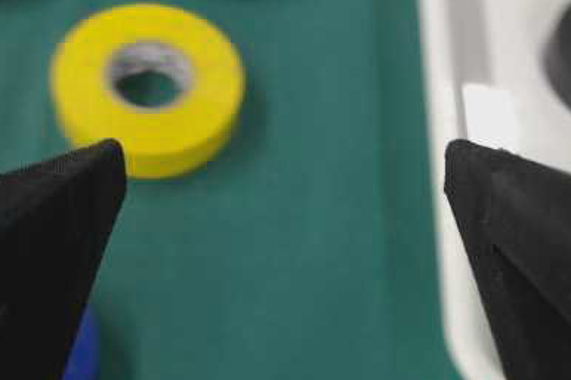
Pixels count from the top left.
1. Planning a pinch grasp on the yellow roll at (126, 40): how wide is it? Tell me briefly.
2.9 in
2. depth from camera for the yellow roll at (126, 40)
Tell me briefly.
Estimated at 15.3 in.
